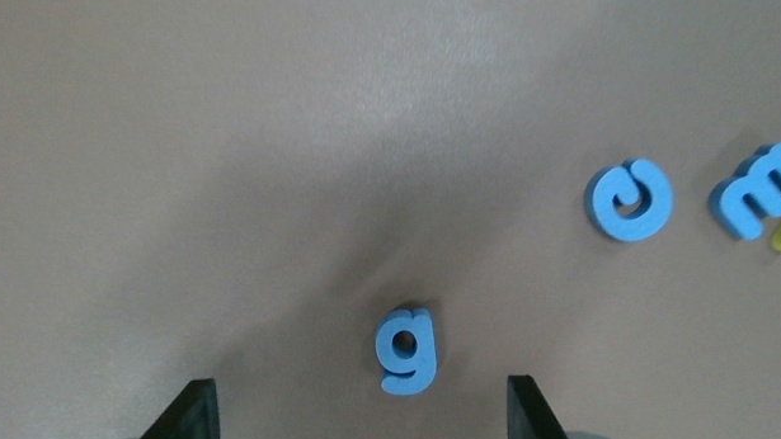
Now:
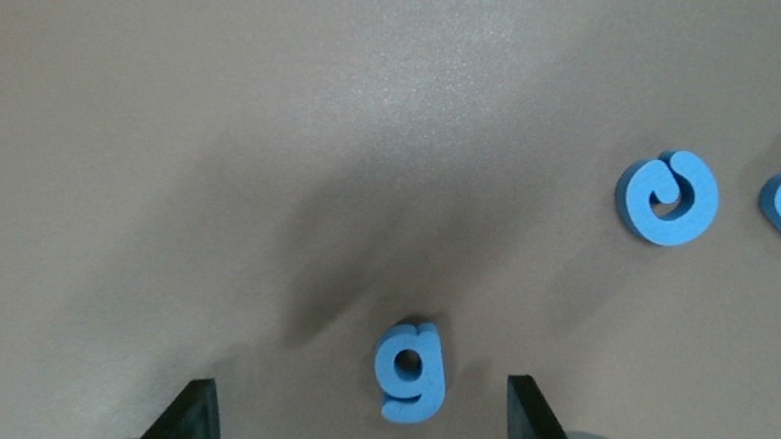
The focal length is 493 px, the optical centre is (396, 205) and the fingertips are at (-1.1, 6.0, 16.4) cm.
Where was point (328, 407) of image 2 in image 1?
[334, 382]
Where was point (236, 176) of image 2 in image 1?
[255, 180]
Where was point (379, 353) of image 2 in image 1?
[379, 334]
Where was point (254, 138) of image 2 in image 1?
[271, 147]
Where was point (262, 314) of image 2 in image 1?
[277, 299]
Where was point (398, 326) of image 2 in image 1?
[396, 311]
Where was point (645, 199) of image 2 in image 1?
[609, 201]
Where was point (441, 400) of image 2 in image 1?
[433, 375]
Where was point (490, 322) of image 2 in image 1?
[476, 308]
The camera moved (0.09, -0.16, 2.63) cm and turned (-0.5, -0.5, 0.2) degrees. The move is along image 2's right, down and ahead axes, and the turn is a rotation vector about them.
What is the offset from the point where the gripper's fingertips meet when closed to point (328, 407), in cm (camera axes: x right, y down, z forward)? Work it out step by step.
In image 1: (334, 382)
Lens distortion: small
With the camera's turn undone = (334, 382) rotated by (0.5, 0.5, -0.2) degrees = (339, 377)
Parallax in y = 377 - 407 = -30 px
Pixels from centre = 377 - 205 = 172 px
Depth = (focal length · move down - pixels from centre · move ahead) / parallax = (493 · (-0.16) - 172 · 2.63) / (-30) = (-78.88 - 452.36) / (-30) = -531.24 / (-30) = 17.7 cm
Right of the camera = (x - centre x) · depth / focal length = (328 - 396) · 17.7 / 493 = -2.4 cm
Down from the camera = (y - centre y) · depth / focal length = (407 - 205) · 17.7 / 493 = 7.3 cm
From the fingertips = (right, down, depth) - fingertips = (-2.4, 7.3, 17.7) - (-1.1, 6.0, 16.4) = (-1.3, 1.3, 1.3) cm
Between the fingers? maybe
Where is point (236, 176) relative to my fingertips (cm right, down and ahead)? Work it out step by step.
In image 1: (255, 180)
Lens distortion: small
With the camera's turn undone = (255, 180) rotated by (0.5, 0.5, -0.2) degrees = (259, 176)
Parallax in x = 259 - 236 = 23 px
Pixels from centre = 259 - 396 = -137 px
Depth = (focal length · move right - pixels from centre · move ahead) / parallax = (493 · 0.09 - (-137) · 2.63) / 23 = (44.37 - (-360.31)) / 23 = 404.68 / 23 = 17.6 cm
Right of the camera = (x - centre x) · depth / focal length = (236 - 396) · 17.6 / 493 = -5.7 cm
Down from the camera = (y - centre y) · depth / focal length = (176 - 205) · 17.6 / 493 = -1.0 cm
From the fingertips = (right, down, depth) - fingertips = (-5.7, -1.0, 17.6) - (-1.1, 6.0, 16.4) = (-4.6, -7.0, 1.2) cm
Between the fingers? no
